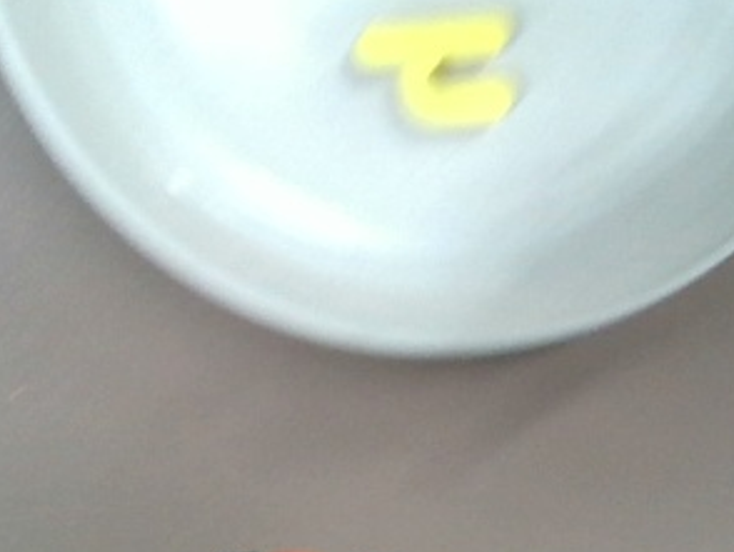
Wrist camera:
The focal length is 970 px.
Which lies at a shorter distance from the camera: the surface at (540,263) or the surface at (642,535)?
the surface at (540,263)
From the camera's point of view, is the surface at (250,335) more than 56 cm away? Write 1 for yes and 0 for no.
0
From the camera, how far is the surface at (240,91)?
22.2 cm
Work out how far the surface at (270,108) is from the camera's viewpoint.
22.3 cm
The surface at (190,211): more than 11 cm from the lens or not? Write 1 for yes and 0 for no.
1
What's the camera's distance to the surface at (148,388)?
24.8 cm
